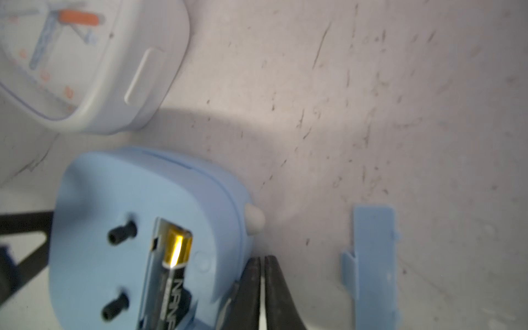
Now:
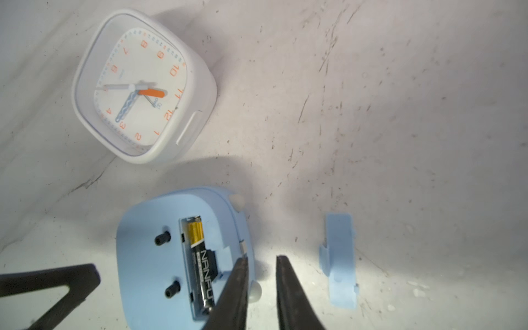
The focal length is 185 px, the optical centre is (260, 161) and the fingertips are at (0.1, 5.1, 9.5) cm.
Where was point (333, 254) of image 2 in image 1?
[364, 265]
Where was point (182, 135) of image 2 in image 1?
[132, 87]
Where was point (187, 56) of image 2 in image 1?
out of view
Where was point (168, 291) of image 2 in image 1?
[106, 312]
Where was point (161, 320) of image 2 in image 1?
out of view
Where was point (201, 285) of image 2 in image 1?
[159, 323]
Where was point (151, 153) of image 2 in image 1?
[82, 115]
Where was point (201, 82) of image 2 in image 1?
[156, 2]
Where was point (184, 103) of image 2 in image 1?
[123, 27]
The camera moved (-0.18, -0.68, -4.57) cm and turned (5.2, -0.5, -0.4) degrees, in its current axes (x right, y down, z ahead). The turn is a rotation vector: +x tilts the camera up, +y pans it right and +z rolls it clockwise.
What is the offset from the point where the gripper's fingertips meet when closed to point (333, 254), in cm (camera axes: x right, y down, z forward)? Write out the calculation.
Same point in image 1: (364, 265)
Lens distortion: small
With the camera's turn undone = (364, 265) rotated by (-5.2, 0.5, 0.4) degrees = (371, 290)
Shift in x = 371 - 333 = 38 px
Pixels from centre = 371 - 260 = 111 px
Depth = (focal length * move right - pixels from centre * move ahead) / shift = (185 * (-0.18) - 111 * (-4.57)) / 38 = (-33.3 - (-507.27)) / 38 = 473.97 / 38 = 12.5 cm
Right of the camera: about 5.0 cm
Down from the camera: about 5.9 cm
Offset = (right, down, depth) - fingertips = (5.0, 5.9, 12.5) - (0.1, 5.1, 9.5) = (4.9, 0.8, 3.0) cm
If I closed now, would that point be between the fingertips? no
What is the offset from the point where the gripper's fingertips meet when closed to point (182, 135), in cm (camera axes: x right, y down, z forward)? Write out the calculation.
Same point in image 1: (132, 87)
Lens distortion: small
With the camera's turn undone = (132, 87) rotated by (-5.2, 0.5, 0.4) degrees = (139, 105)
Shift in x = 139 - 182 = -43 px
Pixels from centre = 139 - 260 = -121 px
Depth = (focal length * move right - pixels from centre * move ahead) / shift = (185 * (-0.18) - (-121) * (-4.57)) / (-43) = (-33.3 - 552.97) / (-43) = -586.27 / (-43) = 13.6 cm
Right of the camera = (x - centre x) * depth / focal length = (182 - 260) * 13.6 / 185 = -5.7 cm
Down from the camera = (y - centre y) * depth / focal length = (135 - 161) * 13.6 / 185 = -1.9 cm
Offset = (right, down, depth) - fingertips = (-5.7, -1.9, 13.6) - (0.1, 5.1, 9.5) = (-5.8, -7.0, 4.1) cm
If I closed now, would that point be between the fingertips? no
